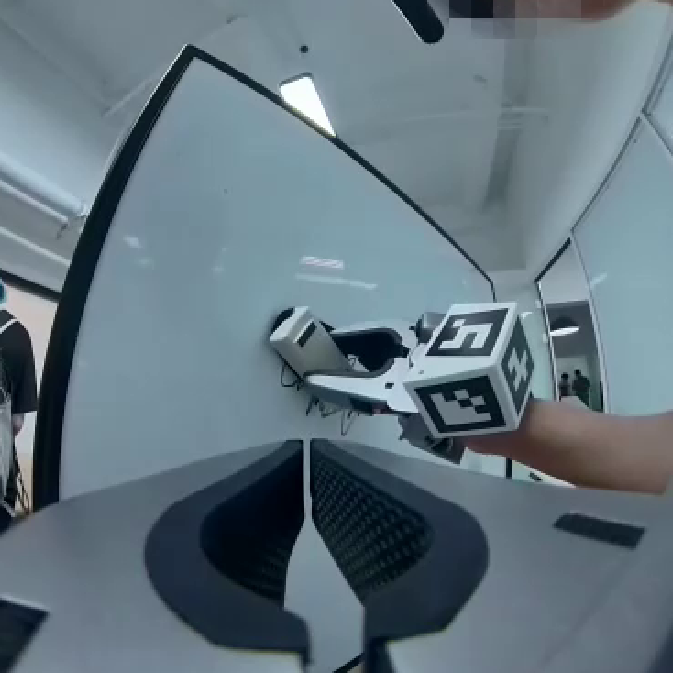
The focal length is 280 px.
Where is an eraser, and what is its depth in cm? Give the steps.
Position in the image: (294, 336)
Endpoints: (290, 368), (328, 333)
Apparent span = √((328 − 290)² + (368 − 333)²) = 52 px
Actual span ≈ 5.4 cm
Distance from the camera = focal length × actual span ÷ apparent span = 280 × 5.4 ÷ 52 = 29.1 cm
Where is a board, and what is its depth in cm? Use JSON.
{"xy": [198, 303], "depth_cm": 25.4}
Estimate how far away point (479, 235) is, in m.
2.888
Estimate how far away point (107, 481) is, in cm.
17.1
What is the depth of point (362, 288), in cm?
42.1
